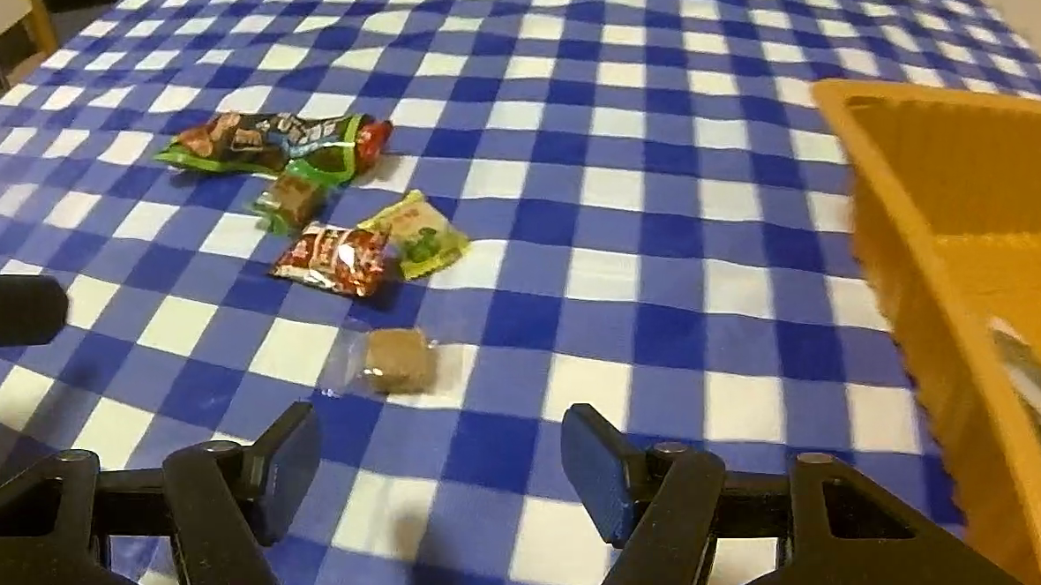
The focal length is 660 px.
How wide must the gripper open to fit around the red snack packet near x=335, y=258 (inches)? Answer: Probably around 1.0 inches.
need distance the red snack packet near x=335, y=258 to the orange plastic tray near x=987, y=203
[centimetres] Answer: The distance is about 29.9 centimetres.
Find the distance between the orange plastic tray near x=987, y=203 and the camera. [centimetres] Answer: I'd say 22.7 centimetres.
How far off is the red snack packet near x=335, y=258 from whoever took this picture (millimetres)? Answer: 257 millimetres from the camera.
